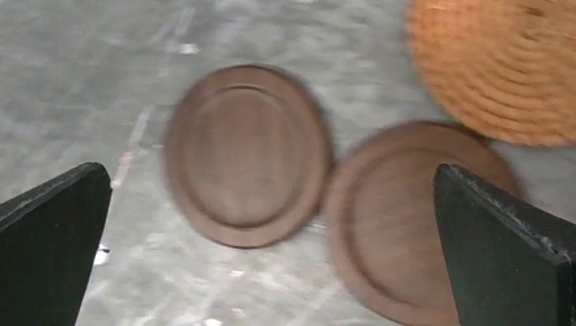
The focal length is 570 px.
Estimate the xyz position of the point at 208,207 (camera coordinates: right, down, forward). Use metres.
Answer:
(-0.040, 0.022, 0.290)

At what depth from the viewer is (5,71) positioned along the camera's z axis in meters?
0.342

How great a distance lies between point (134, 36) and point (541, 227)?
26.0cm

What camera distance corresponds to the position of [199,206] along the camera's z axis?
29.2cm

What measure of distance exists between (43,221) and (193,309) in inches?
7.82

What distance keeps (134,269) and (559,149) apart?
221mm

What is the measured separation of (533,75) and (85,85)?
0.771ft

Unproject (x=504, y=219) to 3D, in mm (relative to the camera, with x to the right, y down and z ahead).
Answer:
(39, 10, 102)

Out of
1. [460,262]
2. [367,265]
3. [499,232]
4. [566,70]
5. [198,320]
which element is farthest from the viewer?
[198,320]

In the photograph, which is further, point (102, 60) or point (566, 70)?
point (102, 60)

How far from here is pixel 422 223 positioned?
0.829ft

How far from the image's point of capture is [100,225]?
5.83 inches

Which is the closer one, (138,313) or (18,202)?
(18,202)

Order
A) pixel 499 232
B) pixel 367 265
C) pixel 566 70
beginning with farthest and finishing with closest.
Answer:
pixel 367 265, pixel 566 70, pixel 499 232

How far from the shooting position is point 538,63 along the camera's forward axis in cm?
23.2

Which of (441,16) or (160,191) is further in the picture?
(160,191)

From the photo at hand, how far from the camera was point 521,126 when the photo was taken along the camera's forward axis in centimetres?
23.6

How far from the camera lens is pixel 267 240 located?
0.916 ft

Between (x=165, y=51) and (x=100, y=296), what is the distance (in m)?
0.140

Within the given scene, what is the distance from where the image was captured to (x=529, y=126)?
0.235 metres

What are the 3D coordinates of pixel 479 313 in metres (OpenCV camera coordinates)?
(0.039, 0.030, 0.117)

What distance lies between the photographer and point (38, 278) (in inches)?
4.47

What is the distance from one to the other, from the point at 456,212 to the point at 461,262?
0.011 meters
